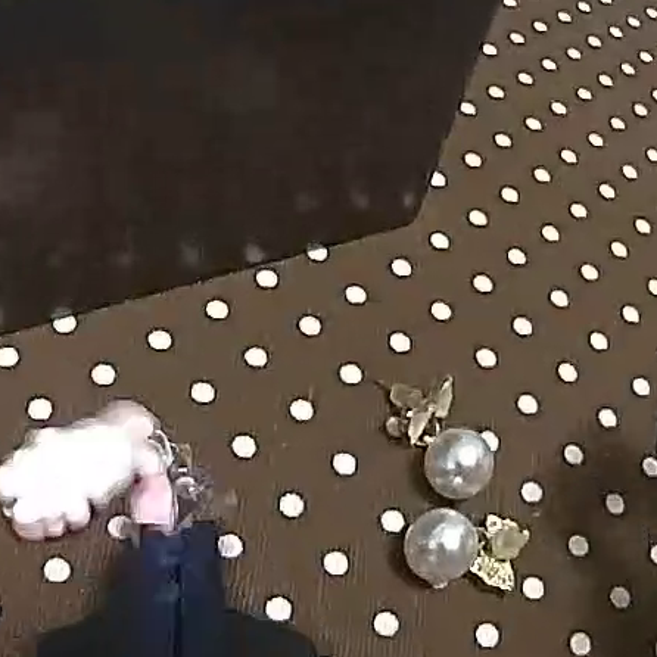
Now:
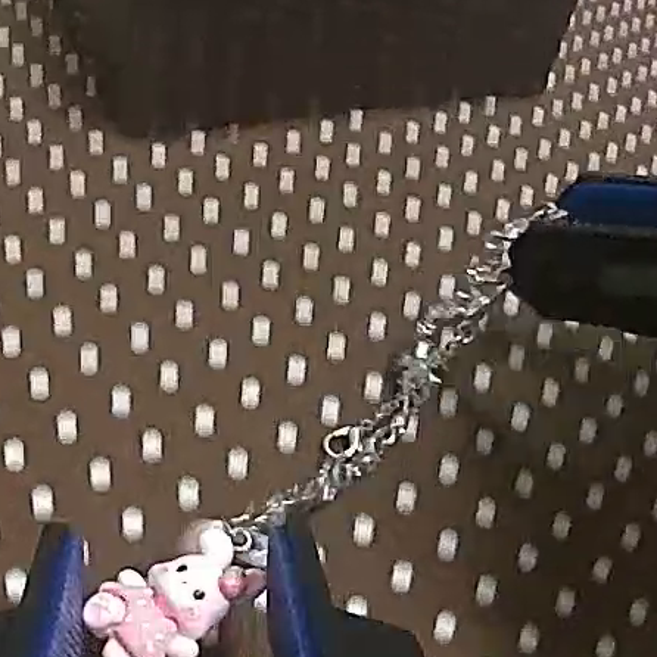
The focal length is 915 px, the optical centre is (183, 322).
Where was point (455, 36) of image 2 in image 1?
[225, 184]
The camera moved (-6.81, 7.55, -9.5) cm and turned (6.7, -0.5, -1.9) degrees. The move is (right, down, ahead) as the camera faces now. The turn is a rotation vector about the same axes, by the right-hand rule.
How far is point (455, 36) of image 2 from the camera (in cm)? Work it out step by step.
Match in image 1: (225, 184)
Lens distortion: too large to triangulate
Depth ≈ 24.0 cm
